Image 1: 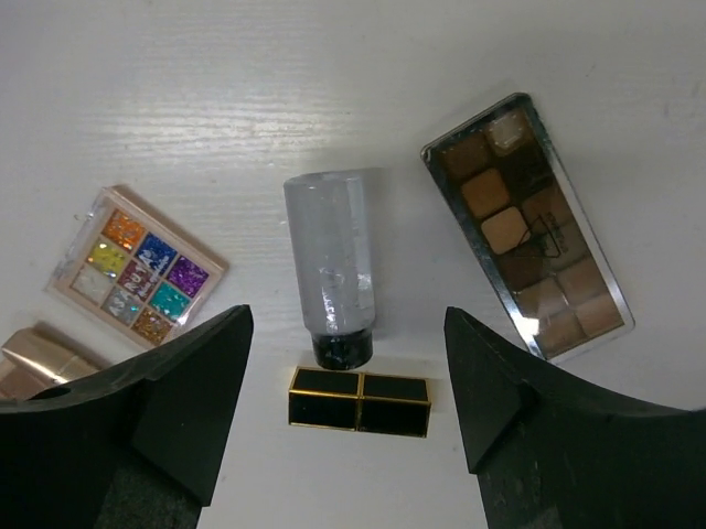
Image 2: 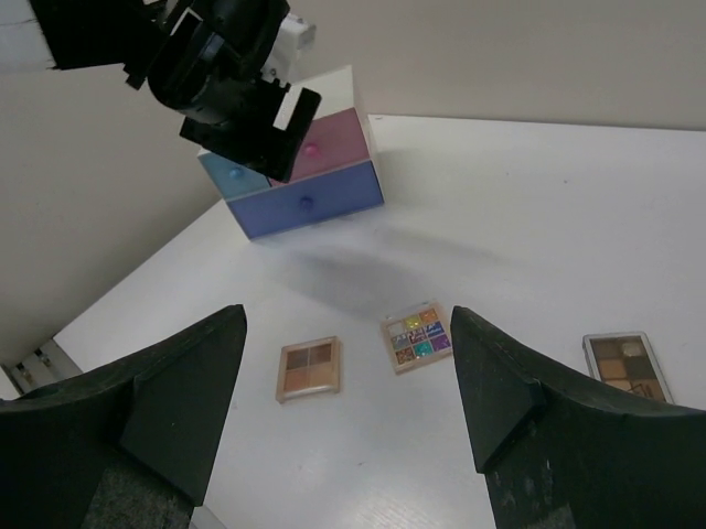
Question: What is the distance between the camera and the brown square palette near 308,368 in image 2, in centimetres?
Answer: About 47.0 cm

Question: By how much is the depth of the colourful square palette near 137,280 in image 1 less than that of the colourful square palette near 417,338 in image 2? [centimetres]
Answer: 22.9 cm

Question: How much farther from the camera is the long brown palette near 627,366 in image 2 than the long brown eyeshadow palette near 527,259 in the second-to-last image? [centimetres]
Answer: 15.5 cm

